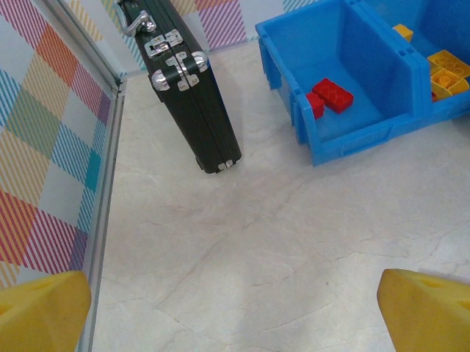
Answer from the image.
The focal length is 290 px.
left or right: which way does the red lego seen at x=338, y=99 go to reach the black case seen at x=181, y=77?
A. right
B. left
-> B
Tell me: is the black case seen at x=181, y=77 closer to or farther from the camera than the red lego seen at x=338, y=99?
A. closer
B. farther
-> A
